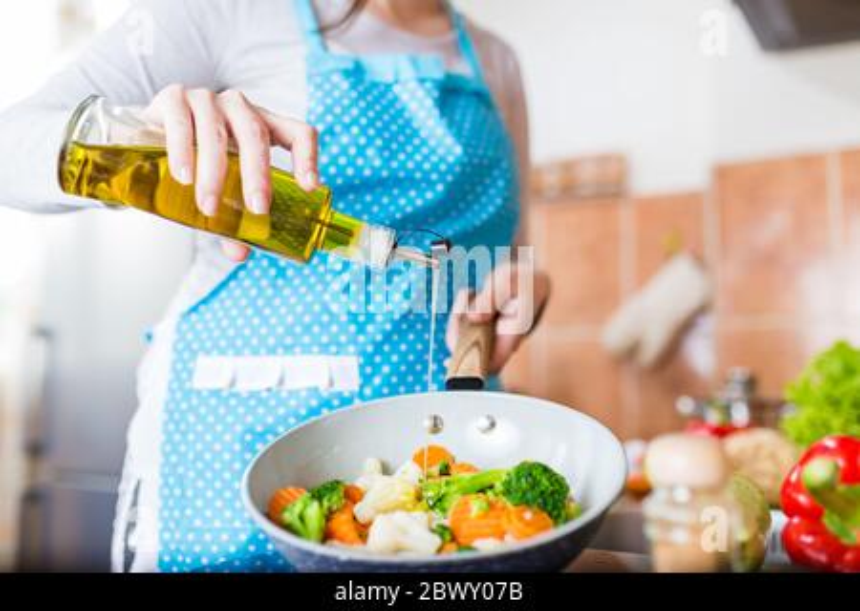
I need to know which of the olive oil bottle located at 151,189 and the point at 174,367 is farther from the camera.
a) the point at 174,367 b) the olive oil bottle located at 151,189
-> a)
Which has the larger distance to the camera, the frying pan or the point at 471,195?
a) the point at 471,195 b) the frying pan
-> a)
distance the frying pan located at 469,442 and the olive oil bottle located at 151,189
a) 15.8 centimeters b) 109.4 centimeters c) 30.1 centimeters d) 57.4 centimeters
-> c)
Judge whether the point at 478,146 lies more than 160 centimeters away from the camera.
a) Yes b) No
-> b)
